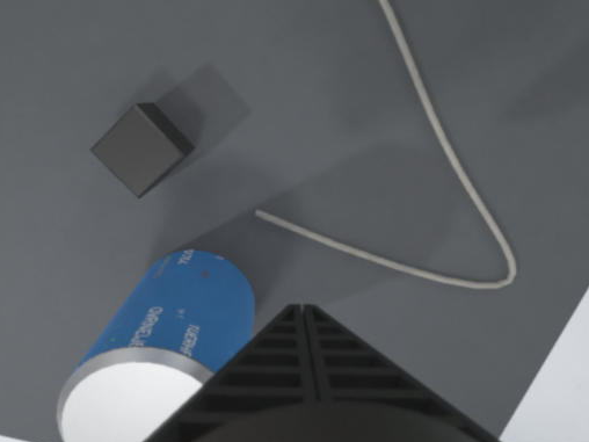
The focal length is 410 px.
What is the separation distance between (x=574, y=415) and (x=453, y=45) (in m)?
0.270

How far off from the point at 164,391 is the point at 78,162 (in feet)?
0.488

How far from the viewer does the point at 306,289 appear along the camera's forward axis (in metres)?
0.264

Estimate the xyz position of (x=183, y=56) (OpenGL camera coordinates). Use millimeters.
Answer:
(-59, 88, -221)

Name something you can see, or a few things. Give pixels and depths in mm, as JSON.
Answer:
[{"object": "cube", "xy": [143, 147], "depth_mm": 201}, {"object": "can", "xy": [153, 359], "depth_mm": 150}]

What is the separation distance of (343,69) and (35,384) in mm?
289

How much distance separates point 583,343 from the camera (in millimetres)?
285

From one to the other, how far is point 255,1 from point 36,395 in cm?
29.2

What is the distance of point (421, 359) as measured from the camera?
0.926 feet

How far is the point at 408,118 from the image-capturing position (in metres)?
0.236

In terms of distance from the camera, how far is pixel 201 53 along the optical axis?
0.221 m

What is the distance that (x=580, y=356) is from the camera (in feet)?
0.943

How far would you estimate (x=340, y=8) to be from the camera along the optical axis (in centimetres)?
21.8

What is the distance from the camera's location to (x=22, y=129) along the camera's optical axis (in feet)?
0.749

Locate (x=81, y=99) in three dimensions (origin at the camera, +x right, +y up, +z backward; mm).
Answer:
(-118, 67, -225)
